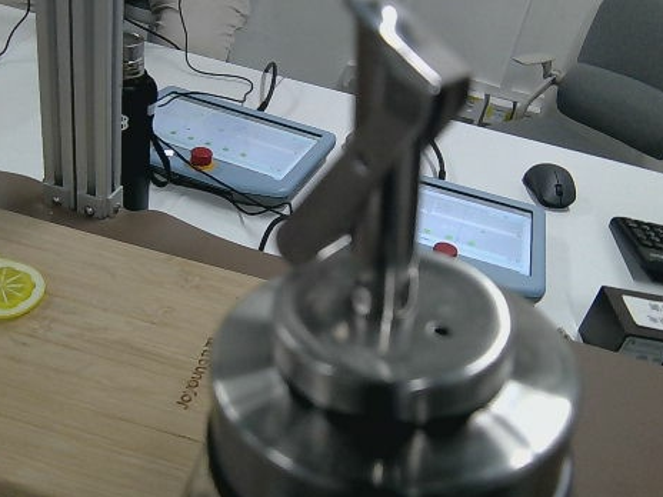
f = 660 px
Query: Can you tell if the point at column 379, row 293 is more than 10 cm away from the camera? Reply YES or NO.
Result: YES
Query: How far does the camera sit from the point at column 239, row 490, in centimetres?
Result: 18.5 cm
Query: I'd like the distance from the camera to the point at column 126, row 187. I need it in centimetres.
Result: 71.8 cm
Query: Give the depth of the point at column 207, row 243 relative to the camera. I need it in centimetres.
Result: 60.3 cm
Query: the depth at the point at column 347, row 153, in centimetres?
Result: 16.6 cm
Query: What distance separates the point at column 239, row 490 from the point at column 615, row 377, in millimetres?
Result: 468 mm
